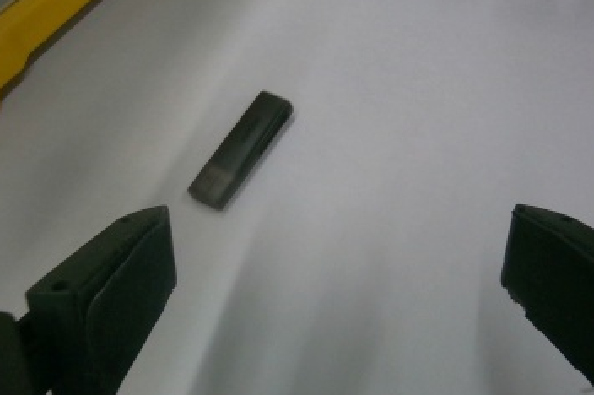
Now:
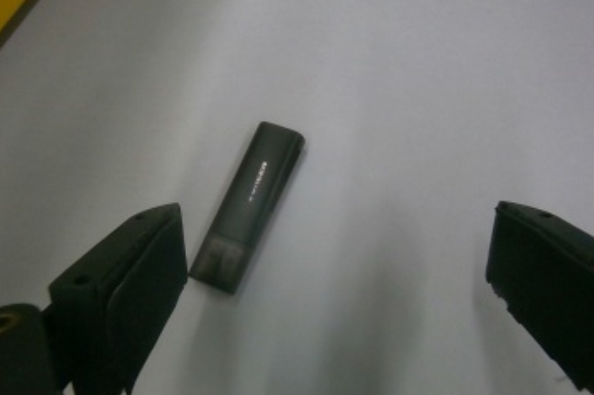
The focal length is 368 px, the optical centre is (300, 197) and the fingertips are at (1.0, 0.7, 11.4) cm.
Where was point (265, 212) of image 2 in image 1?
[254, 154]
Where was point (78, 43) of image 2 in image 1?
[128, 28]
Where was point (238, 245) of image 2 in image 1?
[230, 173]
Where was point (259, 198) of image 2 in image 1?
[250, 142]
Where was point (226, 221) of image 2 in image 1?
[223, 156]
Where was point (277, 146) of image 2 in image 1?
[270, 108]
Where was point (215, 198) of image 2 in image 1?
[216, 143]
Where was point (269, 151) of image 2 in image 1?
[263, 110]
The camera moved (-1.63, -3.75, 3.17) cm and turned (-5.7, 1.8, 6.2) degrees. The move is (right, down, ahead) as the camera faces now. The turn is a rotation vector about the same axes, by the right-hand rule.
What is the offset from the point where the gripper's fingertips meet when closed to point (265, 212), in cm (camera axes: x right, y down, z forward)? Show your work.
Match in image 1: (254, 154)
Lens distortion: small
With the camera's turn undone = (254, 154) rotated by (5.7, -1.8, -6.2) degrees = (235, 122)
Shift in y = 122 − 212 = -90 px
Pixels from centre = 122 − 197 = -75 px
Depth = (focal length × move down − pixels from centre × move ahead) / shift = (368 × (-3.75) − (-75) × 3.17) / (-90) = (-1380 − (-237.75)) / (-90) = -1142.25 / (-90) = 12.7 cm
Right of the camera = (x − centre x) × depth / focal length = (265 − 300) × 12.7 / 368 = -1.2 cm
Down from the camera = (y − centre y) × depth / focal length = (212 − 197) × 12.7 / 368 = 0.5 cm
Offset = (right, down, depth) − fingertips = (-1.2, 0.5, 12.7) − (1.0, 0.7, 11.4) = (-2.2, -0.2, 1.3) cm
Between the fingers? maybe
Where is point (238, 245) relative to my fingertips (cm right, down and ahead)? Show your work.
Match in image 1: (230, 173)
Lens distortion: small
With the camera's turn undone = (230, 173) rotated by (5.7, -1.8, -6.2) degrees = (213, 144)
Shift in y = 144 − 245 = -101 px
Pixels from centre = 144 − 197 = -53 px
Depth = (focal length × move down − pixels from centre × move ahead) / shift = (368 × (-3.75) − (-53) × 3.17) / (-101) = (-1380 − (-168.01)) / (-101) = -1211.99 / (-101) = 12.0 cm
Right of the camera = (x − centre x) × depth / focal length = (238 − 300) × 12.0 / 368 = -2.0 cm
Down from the camera = (y − centre y) × depth / focal length = (245 − 197) × 12.0 / 368 = 1.6 cm
Offset = (right, down, depth) − fingertips = (-2.0, 1.6, 12.0) − (1.0, 0.7, 11.4) = (-3.0, 0.9, 0.6) cm
Between the fingers? maybe
